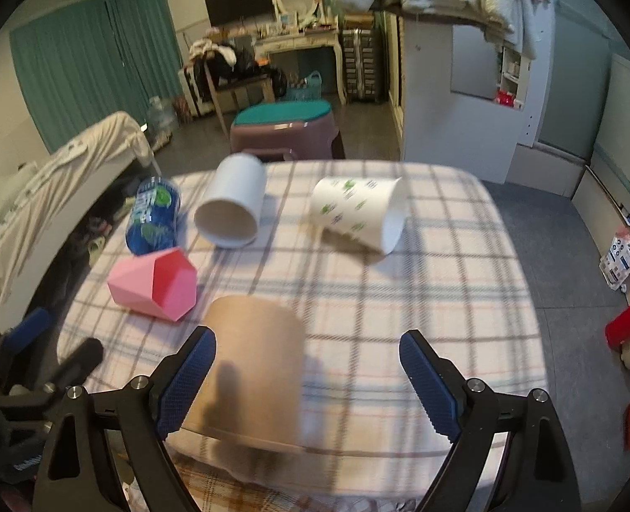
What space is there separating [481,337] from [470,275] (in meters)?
0.064

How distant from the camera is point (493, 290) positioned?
202 mm

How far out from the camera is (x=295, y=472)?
13.3 centimetres

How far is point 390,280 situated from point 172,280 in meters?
0.201

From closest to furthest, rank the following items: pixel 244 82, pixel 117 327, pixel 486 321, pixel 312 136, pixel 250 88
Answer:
pixel 486 321
pixel 117 327
pixel 312 136
pixel 244 82
pixel 250 88

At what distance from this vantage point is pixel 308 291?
0.233 meters

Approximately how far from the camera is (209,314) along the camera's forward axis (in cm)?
15.4

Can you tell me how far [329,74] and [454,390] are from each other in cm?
250.2

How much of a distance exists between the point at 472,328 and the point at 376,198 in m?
0.140

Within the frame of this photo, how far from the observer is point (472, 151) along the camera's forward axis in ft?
3.283

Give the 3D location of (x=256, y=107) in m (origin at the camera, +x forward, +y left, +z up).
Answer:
(0.763, 0.198, 0.513)

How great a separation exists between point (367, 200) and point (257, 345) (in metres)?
0.147

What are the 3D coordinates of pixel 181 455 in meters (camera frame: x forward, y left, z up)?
(0.141, 0.109, -0.163)

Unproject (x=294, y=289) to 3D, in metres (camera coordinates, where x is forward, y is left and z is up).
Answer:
(0.236, 0.019, -0.031)

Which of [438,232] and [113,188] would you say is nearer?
[438,232]

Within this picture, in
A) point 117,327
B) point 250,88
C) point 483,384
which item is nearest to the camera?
point 483,384

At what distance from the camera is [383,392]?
0.546ft

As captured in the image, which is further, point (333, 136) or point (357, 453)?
point (333, 136)

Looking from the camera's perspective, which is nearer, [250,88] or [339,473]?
[339,473]

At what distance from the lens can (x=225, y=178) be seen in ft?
0.840

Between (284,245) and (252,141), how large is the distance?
540 mm

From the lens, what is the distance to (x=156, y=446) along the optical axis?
0.042 meters

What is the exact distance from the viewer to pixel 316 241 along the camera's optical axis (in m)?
0.271
